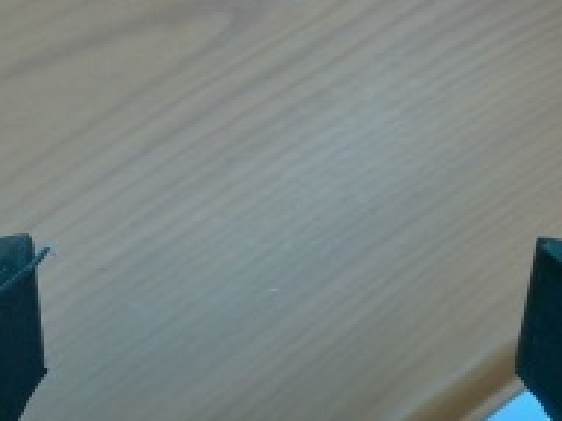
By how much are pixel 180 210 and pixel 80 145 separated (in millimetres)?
33

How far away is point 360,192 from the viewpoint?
0.159 metres

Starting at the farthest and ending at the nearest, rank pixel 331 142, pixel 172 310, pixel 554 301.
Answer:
1. pixel 331 142
2. pixel 172 310
3. pixel 554 301

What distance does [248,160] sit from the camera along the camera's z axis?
0.534 feet

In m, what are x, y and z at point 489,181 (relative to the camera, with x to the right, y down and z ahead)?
(0.050, -0.007, 0.162)

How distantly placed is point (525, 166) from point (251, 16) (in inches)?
3.33

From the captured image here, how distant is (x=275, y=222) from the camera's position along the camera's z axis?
0.506ft

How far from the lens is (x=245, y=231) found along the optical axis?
0.502 ft

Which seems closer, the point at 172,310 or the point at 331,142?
the point at 172,310

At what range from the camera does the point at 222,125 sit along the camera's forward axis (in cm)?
16.8

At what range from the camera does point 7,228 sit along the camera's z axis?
0.151 meters

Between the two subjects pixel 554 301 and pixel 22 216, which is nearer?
pixel 554 301

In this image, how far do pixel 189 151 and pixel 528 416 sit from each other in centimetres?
9.8

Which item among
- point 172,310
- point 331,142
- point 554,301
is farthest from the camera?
point 331,142

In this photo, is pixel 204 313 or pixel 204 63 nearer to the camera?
pixel 204 313

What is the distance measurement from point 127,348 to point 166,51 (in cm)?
8.6

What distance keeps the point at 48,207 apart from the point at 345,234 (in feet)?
0.240

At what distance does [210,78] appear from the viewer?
175 mm

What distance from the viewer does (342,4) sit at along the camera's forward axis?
0.189 meters

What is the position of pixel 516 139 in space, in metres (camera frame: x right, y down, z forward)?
(0.059, -0.018, 0.168)

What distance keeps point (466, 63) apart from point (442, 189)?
0.041 m

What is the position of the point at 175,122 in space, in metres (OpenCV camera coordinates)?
(-0.028, -0.023, 0.168)

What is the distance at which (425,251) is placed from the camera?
0.499ft
